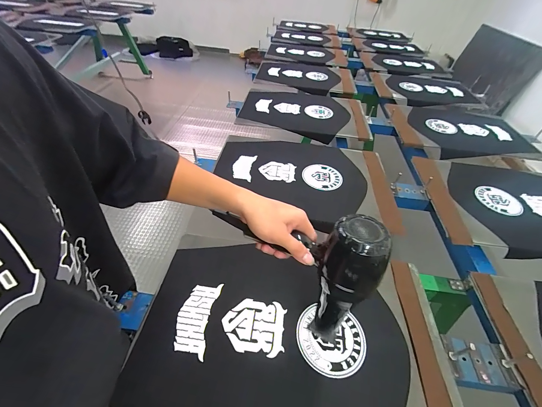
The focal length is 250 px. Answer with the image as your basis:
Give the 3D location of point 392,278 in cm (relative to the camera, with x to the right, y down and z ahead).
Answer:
(28.8, 17.8, 58.6)

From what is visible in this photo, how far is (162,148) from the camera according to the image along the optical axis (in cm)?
37.5

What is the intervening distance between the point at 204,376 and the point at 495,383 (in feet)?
1.784

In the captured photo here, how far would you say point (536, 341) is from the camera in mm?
496

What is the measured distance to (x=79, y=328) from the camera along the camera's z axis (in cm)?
26.5

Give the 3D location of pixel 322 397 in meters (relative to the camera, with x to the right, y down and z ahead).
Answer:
(0.097, 0.362, 0.461)

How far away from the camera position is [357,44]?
2.411 m

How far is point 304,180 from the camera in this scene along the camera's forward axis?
835mm

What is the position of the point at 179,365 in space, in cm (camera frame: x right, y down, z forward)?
(-17.6, 31.1, 47.4)

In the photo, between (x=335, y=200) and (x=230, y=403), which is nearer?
(x=230, y=403)

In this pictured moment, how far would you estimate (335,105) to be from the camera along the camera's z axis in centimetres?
125.7

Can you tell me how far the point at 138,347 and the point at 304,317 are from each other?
32.7cm

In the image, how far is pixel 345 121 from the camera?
3.691 ft

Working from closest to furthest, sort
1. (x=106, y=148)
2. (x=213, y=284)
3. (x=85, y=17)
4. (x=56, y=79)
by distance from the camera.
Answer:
(x=56, y=79) → (x=106, y=148) → (x=213, y=284) → (x=85, y=17)

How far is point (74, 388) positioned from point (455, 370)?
24.12 inches

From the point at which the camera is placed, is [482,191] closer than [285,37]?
Yes

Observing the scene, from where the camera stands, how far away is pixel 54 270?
222mm

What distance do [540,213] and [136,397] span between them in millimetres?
1214

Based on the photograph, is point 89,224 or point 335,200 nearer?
point 89,224

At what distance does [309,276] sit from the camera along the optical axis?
0.563m

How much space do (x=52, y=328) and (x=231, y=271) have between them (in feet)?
1.212

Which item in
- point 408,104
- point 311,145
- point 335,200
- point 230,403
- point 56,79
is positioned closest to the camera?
point 56,79

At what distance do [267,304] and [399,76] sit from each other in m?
1.860
